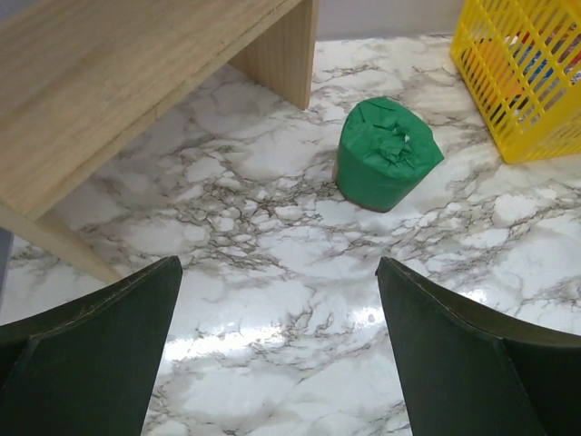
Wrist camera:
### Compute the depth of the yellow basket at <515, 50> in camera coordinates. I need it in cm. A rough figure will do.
48

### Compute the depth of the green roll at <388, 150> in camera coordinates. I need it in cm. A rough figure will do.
41

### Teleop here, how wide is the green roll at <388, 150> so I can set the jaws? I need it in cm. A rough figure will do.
14

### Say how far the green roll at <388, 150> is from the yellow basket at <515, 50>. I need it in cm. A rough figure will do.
25

